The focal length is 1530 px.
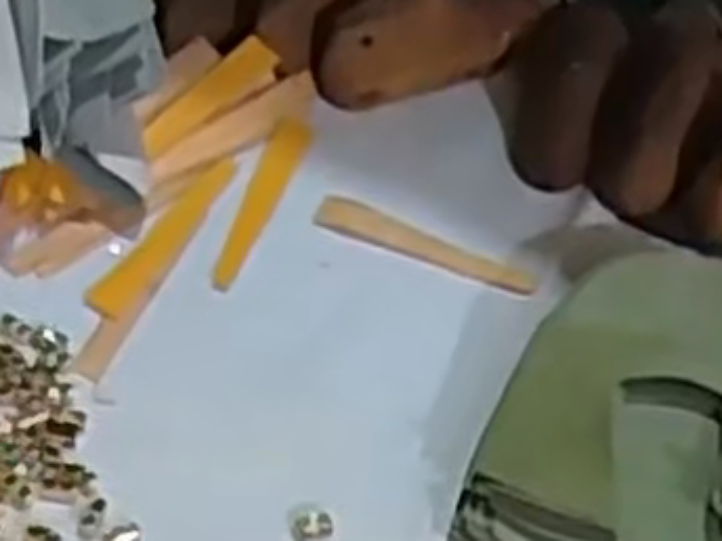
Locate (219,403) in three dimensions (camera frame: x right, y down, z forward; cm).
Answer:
(-6.4, 6.1, 69.2)

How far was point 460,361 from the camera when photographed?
720mm

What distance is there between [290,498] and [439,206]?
0.20 metres

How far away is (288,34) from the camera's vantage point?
807mm

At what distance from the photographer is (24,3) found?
703mm

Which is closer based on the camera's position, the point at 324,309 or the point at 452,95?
the point at 324,309

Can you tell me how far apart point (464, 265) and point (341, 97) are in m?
0.12

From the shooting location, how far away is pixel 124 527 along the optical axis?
2.100 ft

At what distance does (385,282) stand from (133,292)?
12.2 cm

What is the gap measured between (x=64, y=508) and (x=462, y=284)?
0.23m

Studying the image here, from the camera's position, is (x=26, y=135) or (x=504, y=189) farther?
(x=504, y=189)

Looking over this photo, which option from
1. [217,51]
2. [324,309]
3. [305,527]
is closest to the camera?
[305,527]

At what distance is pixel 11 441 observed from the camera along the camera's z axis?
660mm

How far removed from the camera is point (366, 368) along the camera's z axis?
714 millimetres

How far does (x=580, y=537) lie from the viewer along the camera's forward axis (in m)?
0.64

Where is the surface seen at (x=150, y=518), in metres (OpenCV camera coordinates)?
(-0.090, 0.106, 0.647)

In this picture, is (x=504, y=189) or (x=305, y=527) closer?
(x=305, y=527)

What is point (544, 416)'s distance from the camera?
26.66 inches

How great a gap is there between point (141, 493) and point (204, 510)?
0.093ft

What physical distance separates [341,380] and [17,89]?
0.20 metres

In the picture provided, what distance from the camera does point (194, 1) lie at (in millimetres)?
815

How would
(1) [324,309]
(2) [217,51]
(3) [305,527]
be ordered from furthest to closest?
1. (2) [217,51]
2. (1) [324,309]
3. (3) [305,527]

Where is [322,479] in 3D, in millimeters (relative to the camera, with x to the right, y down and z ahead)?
(-17, 92, 673)
